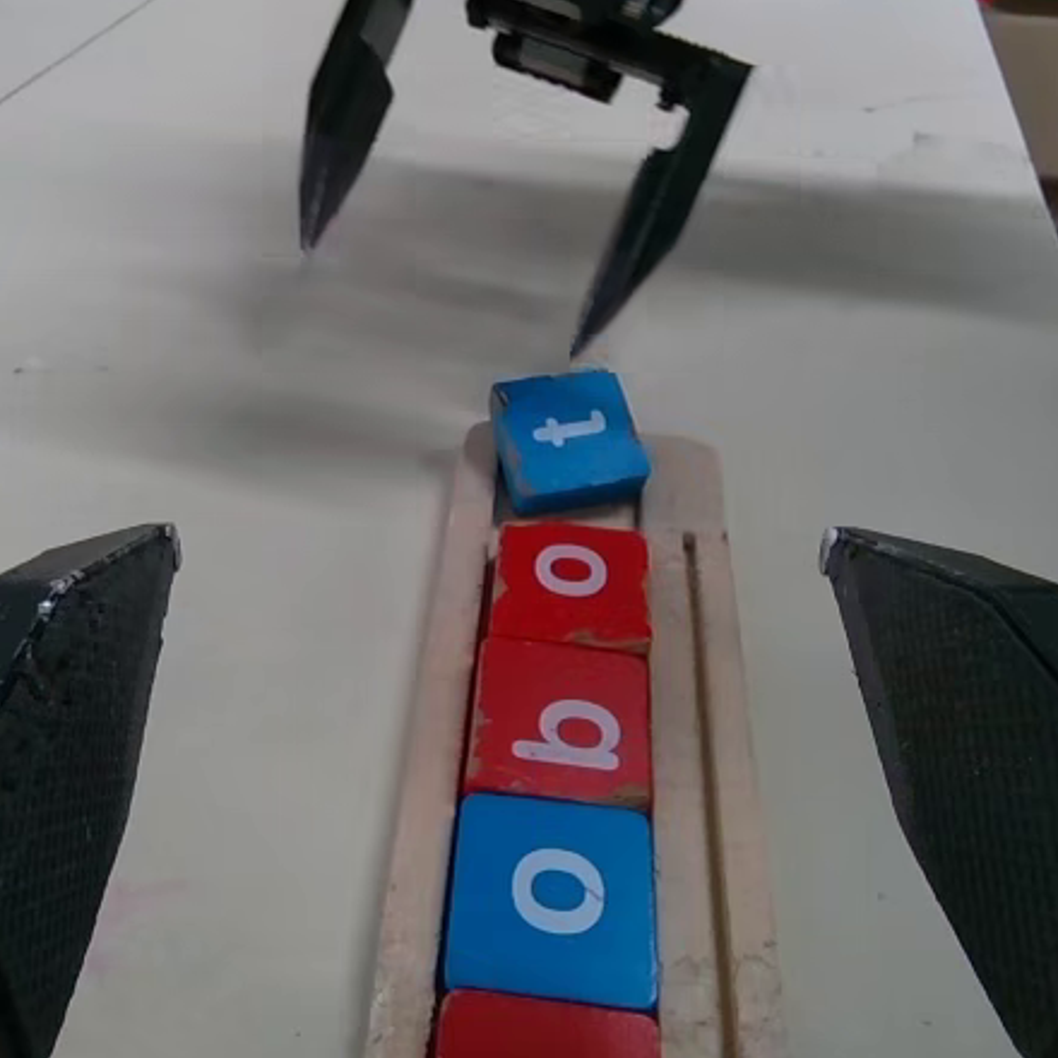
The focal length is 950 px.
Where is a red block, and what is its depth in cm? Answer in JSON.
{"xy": [563, 710], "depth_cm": 16.6}
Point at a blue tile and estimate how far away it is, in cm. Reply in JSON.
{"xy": [551, 910], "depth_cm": 14.1}
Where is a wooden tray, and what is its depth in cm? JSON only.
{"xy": [717, 1011], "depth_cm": 13.6}
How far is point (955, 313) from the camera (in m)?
0.28
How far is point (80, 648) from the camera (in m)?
0.08
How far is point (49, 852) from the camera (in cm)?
7.0
